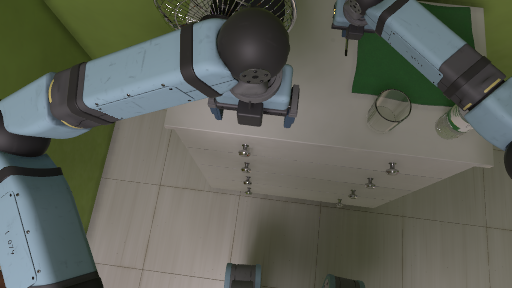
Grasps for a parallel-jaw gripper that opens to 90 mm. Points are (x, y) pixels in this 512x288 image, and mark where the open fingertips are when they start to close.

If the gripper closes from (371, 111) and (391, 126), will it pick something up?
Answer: No

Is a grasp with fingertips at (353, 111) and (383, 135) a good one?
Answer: No

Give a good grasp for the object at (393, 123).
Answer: [[366, 108], [397, 131]]

